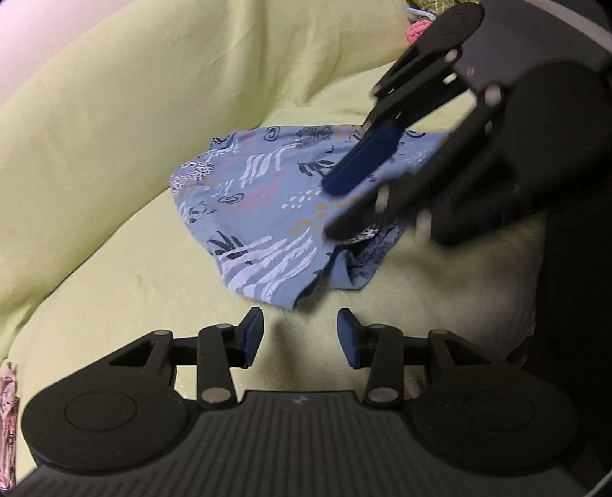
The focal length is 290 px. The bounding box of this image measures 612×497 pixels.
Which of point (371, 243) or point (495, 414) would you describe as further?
point (371, 243)

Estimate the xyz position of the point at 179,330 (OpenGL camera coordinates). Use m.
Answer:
(-0.100, -0.069, -0.212)

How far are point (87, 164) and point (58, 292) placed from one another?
0.329 meters

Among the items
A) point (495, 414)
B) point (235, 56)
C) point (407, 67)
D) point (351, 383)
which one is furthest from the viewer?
point (235, 56)

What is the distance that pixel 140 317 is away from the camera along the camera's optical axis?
9.99 inches

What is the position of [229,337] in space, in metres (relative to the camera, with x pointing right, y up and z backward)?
(-0.028, -0.035, -0.103)

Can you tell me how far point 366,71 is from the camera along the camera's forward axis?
0.622 meters

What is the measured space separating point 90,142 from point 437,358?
2.041 feet

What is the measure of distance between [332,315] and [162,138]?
1.703 ft

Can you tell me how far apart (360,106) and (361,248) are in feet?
1.295

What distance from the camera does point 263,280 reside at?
19.1cm

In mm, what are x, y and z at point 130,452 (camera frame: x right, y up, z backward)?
(-34, -41, -37)

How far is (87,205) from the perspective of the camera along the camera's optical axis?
466 mm

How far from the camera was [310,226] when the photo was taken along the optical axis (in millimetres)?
221

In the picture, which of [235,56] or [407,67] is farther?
[235,56]

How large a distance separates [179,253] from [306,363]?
0.694 feet

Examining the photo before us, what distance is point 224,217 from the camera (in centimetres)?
27.9

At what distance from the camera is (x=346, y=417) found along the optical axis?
53 mm

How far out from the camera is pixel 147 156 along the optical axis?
0.499 meters

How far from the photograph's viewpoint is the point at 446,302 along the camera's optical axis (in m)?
0.149

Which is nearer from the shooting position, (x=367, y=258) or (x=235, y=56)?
(x=367, y=258)

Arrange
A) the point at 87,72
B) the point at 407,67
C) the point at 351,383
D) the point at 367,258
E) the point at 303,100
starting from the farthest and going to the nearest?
the point at 303,100 > the point at 87,72 > the point at 367,258 > the point at 351,383 > the point at 407,67
